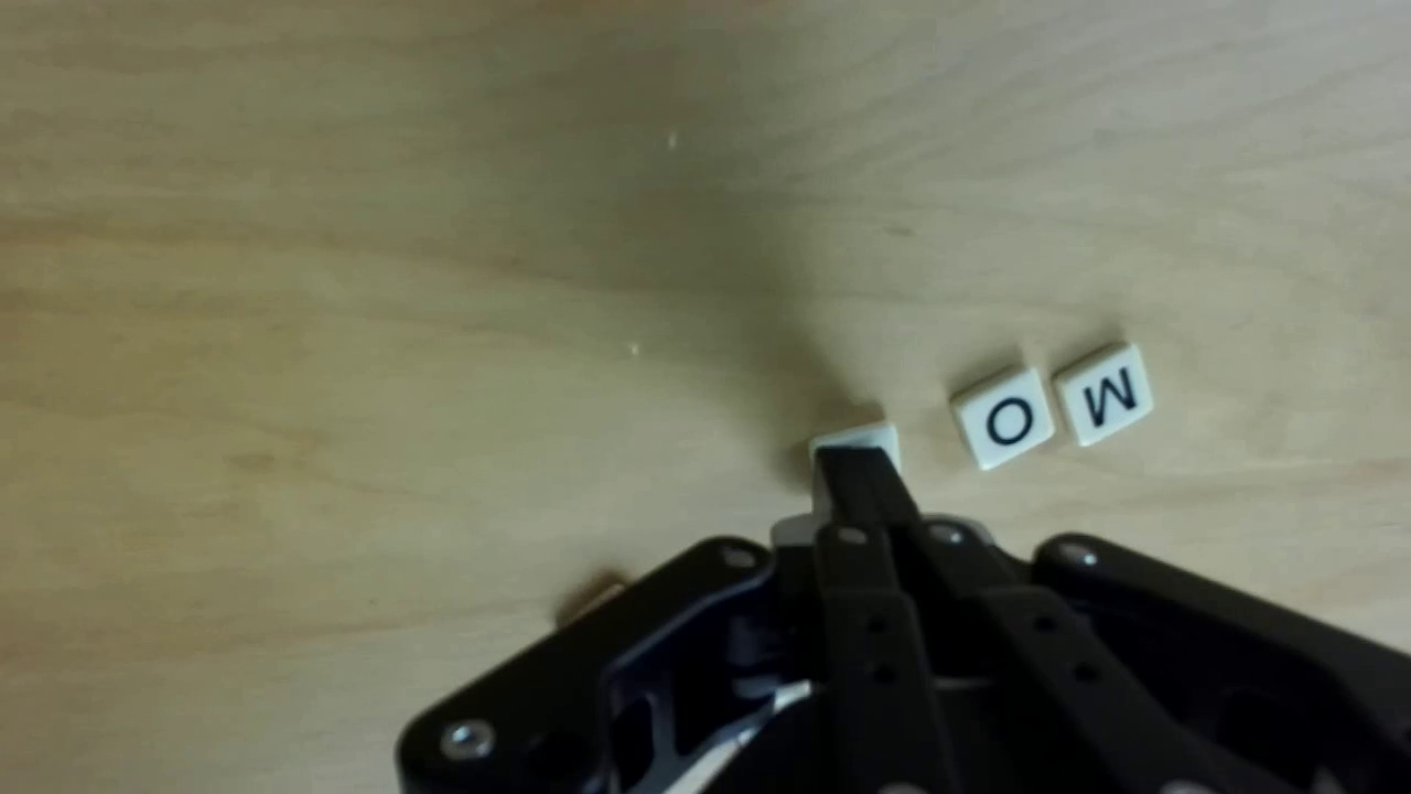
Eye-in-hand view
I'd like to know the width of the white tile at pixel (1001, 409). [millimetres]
approximately 20 millimetres
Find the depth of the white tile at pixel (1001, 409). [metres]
approximately 0.176 metres
